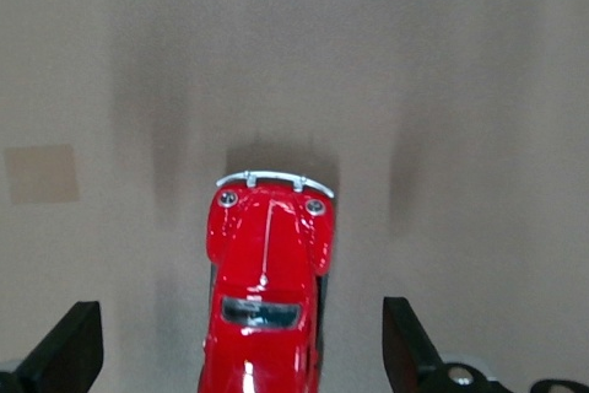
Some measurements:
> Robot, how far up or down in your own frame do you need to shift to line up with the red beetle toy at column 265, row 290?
up: 1.1 centimeters
